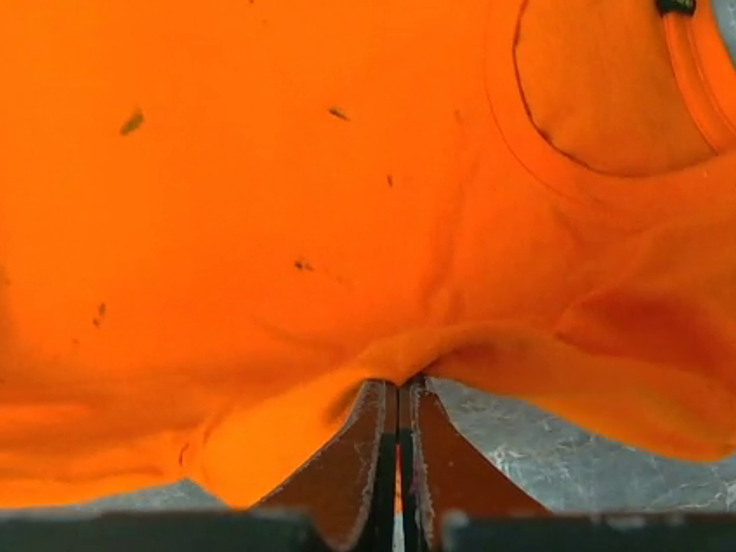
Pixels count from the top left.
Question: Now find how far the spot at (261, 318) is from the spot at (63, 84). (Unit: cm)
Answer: 22.5 cm

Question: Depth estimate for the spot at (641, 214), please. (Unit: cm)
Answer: 27.2 cm

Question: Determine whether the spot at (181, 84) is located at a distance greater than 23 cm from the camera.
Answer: yes

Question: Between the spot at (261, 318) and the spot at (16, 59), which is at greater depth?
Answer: the spot at (16, 59)

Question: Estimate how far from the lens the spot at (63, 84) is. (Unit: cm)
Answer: 45.6 cm

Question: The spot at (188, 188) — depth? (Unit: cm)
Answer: 39.7 cm

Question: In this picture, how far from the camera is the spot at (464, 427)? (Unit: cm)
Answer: 30.7 cm

